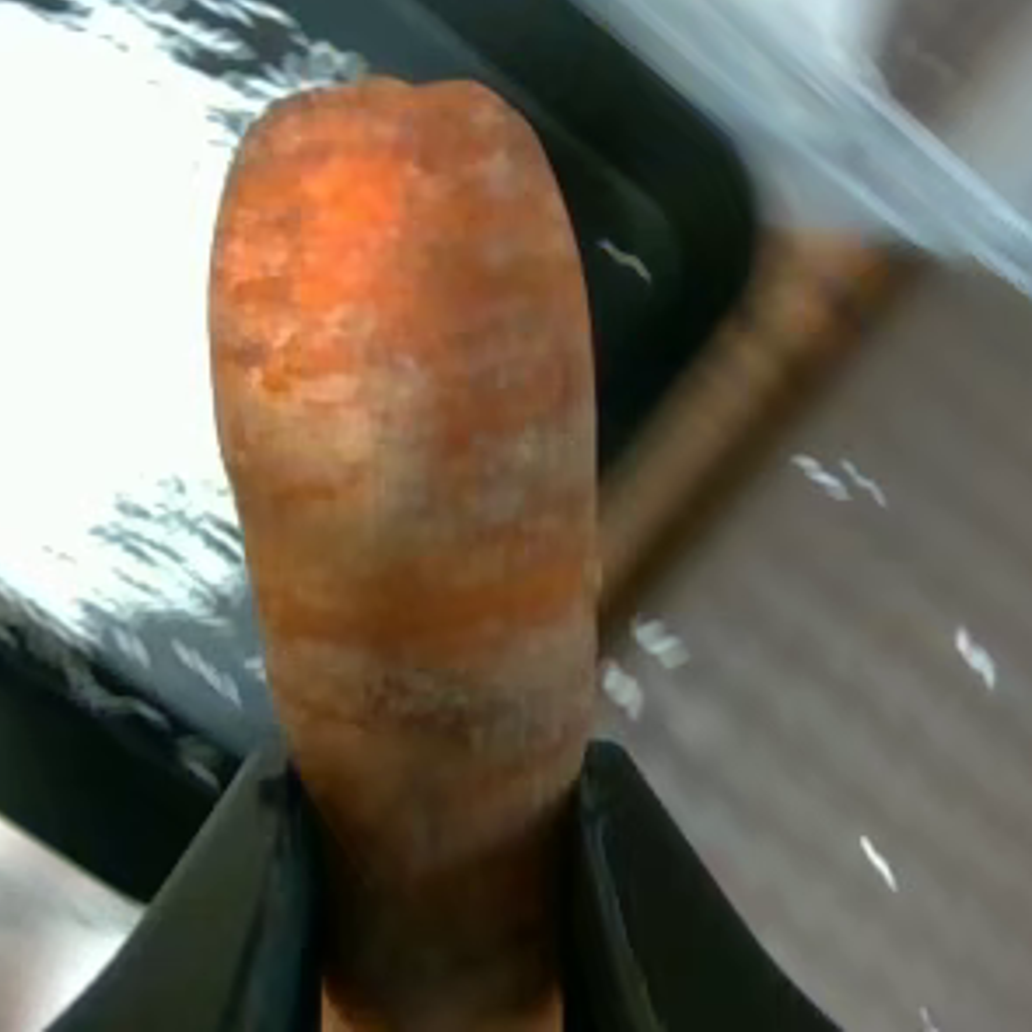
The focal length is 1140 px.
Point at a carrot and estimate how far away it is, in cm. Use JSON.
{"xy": [400, 327], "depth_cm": 7.1}
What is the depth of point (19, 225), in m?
0.241
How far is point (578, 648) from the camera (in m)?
0.082
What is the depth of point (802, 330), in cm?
26.3
